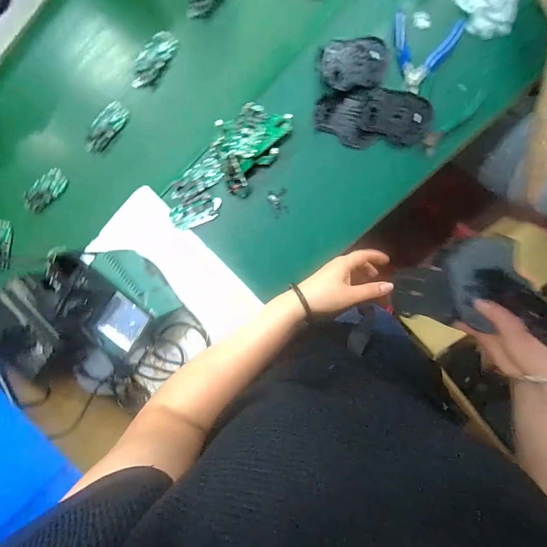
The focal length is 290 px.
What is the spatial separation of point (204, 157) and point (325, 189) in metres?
0.221

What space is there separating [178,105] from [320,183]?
1.007 feet

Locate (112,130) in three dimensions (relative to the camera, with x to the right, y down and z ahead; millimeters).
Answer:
(-298, -265, 528)

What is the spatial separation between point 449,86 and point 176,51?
469 mm

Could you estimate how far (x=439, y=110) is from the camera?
476mm

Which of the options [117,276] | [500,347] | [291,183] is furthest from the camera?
[291,183]

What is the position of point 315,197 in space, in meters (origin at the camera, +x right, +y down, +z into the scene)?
(0.073, -0.134, 0.509)

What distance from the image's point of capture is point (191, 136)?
0.558 metres

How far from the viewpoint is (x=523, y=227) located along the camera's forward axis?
0.614 meters

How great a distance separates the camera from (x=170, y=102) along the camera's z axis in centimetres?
53.5

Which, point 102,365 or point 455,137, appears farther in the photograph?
point 102,365

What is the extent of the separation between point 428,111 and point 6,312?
757 mm

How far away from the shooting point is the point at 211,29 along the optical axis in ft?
1.668

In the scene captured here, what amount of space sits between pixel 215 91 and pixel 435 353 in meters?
0.660

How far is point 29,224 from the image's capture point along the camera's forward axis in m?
0.561

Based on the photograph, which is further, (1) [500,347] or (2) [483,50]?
(2) [483,50]

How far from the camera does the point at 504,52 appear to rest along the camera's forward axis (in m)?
0.468

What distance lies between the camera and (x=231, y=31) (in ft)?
1.664

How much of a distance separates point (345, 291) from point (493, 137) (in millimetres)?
542

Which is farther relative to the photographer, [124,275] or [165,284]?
[165,284]

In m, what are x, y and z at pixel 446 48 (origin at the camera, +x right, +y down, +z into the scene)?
(0.280, -0.363, 0.476)

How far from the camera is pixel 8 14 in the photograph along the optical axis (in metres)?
0.534

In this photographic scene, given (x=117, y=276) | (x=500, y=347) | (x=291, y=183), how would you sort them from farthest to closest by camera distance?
(x=291, y=183), (x=117, y=276), (x=500, y=347)
